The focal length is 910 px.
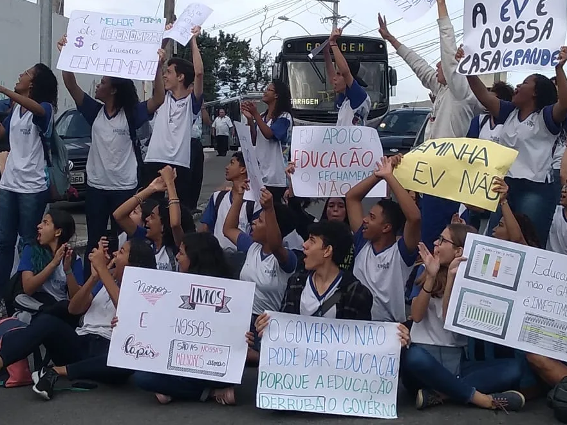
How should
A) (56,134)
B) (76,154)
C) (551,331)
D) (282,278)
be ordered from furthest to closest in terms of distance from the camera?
(76,154), (56,134), (282,278), (551,331)

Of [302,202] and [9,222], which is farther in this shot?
[302,202]

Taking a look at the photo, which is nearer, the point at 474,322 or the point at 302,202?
the point at 474,322

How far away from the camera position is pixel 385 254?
5.65m

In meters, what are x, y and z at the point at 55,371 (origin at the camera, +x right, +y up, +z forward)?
(-1.35, -0.94, 5.40)

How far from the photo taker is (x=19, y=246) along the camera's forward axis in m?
6.83

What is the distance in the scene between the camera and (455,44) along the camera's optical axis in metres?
6.23

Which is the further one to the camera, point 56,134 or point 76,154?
point 76,154

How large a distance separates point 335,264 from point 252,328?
869mm

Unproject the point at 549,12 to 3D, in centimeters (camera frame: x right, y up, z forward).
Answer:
(172, 129, 585)

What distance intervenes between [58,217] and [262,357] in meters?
1.76

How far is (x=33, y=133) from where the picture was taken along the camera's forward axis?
688cm

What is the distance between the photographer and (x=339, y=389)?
4.99 metres

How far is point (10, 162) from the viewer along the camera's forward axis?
685 centimetres

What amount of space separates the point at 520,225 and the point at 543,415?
1175 millimetres

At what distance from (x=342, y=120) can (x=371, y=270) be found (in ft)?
6.79

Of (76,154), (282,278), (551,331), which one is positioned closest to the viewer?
(551,331)

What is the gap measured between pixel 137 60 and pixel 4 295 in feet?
6.48

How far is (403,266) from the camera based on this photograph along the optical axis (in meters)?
5.72

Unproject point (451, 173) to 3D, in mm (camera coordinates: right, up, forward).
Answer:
(975, 226, 5275)

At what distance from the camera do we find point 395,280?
562cm

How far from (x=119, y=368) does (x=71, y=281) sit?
27.1 inches

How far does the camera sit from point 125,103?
7.06 m
